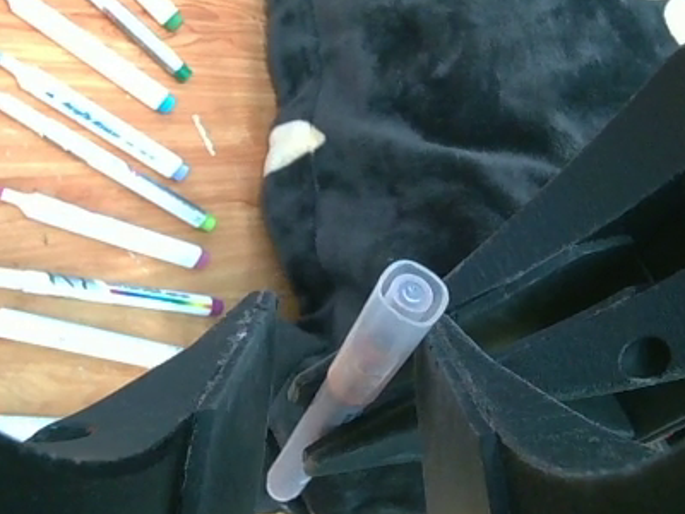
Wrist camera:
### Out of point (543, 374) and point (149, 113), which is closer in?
Point (543, 374).

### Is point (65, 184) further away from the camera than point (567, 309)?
Yes.

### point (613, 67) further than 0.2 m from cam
Yes.

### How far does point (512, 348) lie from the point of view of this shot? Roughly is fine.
0.15 m.

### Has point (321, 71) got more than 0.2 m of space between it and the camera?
Yes.

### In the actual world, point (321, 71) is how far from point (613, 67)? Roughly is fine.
0.17 m.

